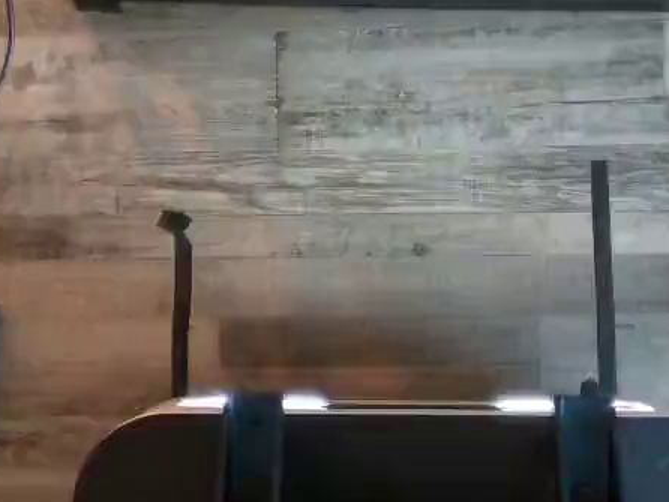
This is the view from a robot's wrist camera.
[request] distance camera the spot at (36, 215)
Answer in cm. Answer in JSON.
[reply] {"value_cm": 100.9}
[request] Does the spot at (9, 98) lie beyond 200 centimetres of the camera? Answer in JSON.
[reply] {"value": false}
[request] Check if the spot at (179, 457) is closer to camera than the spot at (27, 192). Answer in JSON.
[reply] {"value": true}
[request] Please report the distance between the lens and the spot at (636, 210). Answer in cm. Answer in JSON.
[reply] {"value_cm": 97.9}
